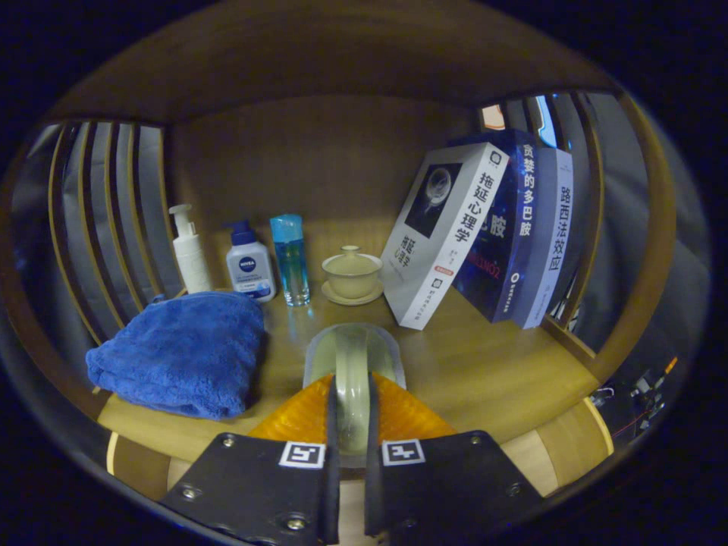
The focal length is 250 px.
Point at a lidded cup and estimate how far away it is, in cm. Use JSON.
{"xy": [352, 274], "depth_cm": 30.9}
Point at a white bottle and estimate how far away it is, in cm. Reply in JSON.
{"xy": [249, 265], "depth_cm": 32.7}
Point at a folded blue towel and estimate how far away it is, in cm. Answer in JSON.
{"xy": [185, 352], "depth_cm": 16.7}
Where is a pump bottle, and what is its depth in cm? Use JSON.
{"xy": [190, 250], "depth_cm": 30.2}
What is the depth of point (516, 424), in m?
0.14
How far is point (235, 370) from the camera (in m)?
0.17
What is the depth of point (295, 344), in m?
0.27
